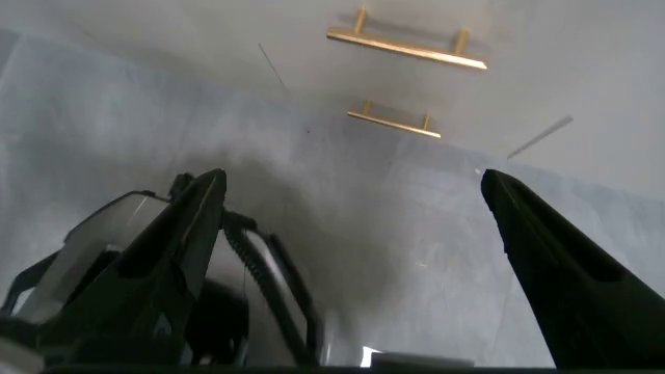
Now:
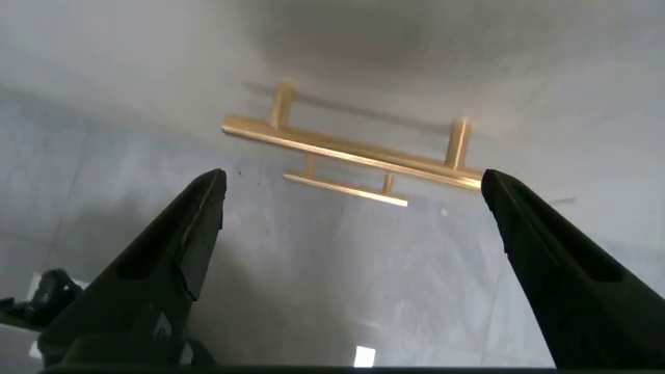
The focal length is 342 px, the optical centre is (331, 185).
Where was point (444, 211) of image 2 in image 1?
[477, 170]
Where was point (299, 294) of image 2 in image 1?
[350, 230]
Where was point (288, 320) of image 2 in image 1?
[339, 251]
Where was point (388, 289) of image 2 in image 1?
[424, 232]
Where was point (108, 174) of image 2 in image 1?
[209, 129]
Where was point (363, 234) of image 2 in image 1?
[406, 186]
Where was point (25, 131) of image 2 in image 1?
[153, 95]
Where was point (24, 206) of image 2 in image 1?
[148, 150]
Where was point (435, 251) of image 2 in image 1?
[468, 205]
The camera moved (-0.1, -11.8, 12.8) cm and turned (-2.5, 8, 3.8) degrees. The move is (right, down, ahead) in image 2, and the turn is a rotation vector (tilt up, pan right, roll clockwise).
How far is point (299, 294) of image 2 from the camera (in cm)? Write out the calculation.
Match in image 1: (350, 230)
Lens distortion: small
Corrected for the turn = (350, 230) rotated by (2.5, -8, -3.8) degrees = (305, 215)
Parallax in y = 215 - 294 = -79 px
Pixels from centre = 215 - 185 = 30 px
Depth = (focal length * move down - pixels from centre * move ahead) / parallax = (342 * (-11.8) - 30 * 12.8) / (-79) = (-4035.6 - 384) / (-79) = -4419.6 / (-79) = 55.9 cm
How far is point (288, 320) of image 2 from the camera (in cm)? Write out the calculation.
Match in image 1: (339, 251)
Lens distortion: small
Corrected for the turn = (339, 251) rotated by (2.5, -8, -3.8) degrees = (295, 237)
Parallax in y = 237 - 320 = -83 px
Pixels from centre = 237 - 185 = 52 px
Depth = (focal length * move down - pixels from centre * move ahead) / parallax = (342 * (-11.8) - 52 * 12.8) / (-83) = (-4035.6 - 665.6) / (-83) = -4701.2 / (-83) = 56.6 cm
